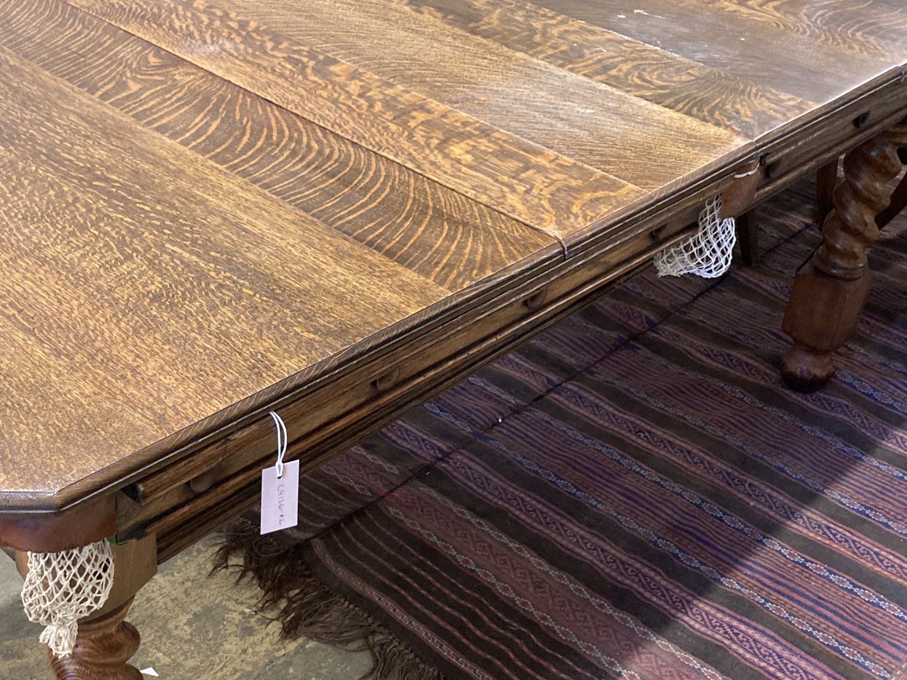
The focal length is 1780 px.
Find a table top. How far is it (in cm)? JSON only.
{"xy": [254, 139], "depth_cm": 231.5}
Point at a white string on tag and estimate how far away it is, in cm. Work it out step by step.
Location: (280, 485)
Edge pixels: (275, 532), (281, 416)
Apparent size = √((281 - 275)² + (532 - 416)²) = 116 px
Physical size ≈ 13.2 cm
Depth = focal length × physical size / apparent size = 1780 × 13.2 / 116 = 202.6 cm
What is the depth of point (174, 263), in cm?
205.4
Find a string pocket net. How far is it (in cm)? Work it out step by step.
Location: (67, 591)
Edge pixels: (39, 639), (105, 539)
Apparent size = √((105 - 39)² + (639 - 539)²) = 120 px
Physical size ≈ 13.2 cm
Depth = focal length × physical size / apparent size = 1780 × 13.2 / 120 = 195.8 cm
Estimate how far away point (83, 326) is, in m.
1.95
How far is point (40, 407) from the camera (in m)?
1.84
